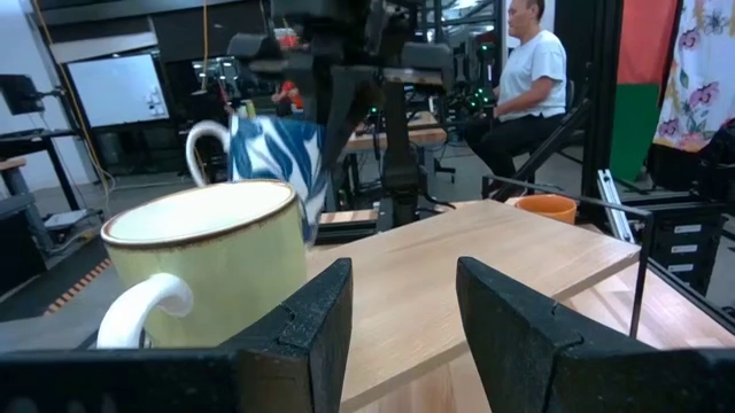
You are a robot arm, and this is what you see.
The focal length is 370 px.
Between the surface at [315, 162] and the surface at [449, 155], the more distant from the lens is the surface at [449, 155].
The distance between the lens and the surface at [23, 114] is 2.80 m.
Depth comparison of the surface at [182, 173] and the surface at [36, 147]: the farther is the surface at [182, 173].
The camera is separated from the surface at [76, 207] by 3.44 m.
The camera sees the surface at [547, 96] at a depth of 2.16 m.
The vector from the surface at [547, 96] to the surface at [23, 114] has a length of 3.73 m.
